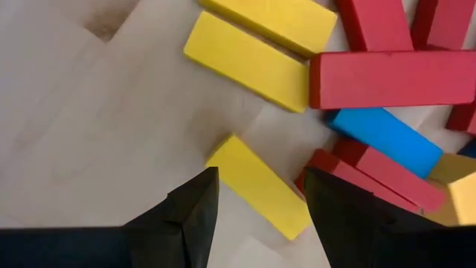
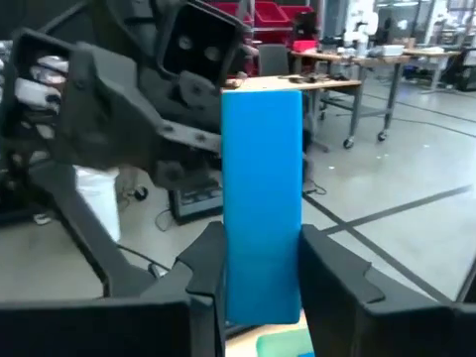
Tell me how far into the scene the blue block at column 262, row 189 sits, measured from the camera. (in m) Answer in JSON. {"value_m": 0.093}
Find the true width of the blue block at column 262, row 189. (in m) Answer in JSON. {"value_m": 0.022}
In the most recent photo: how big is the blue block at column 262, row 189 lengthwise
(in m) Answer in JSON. {"value_m": 0.069}
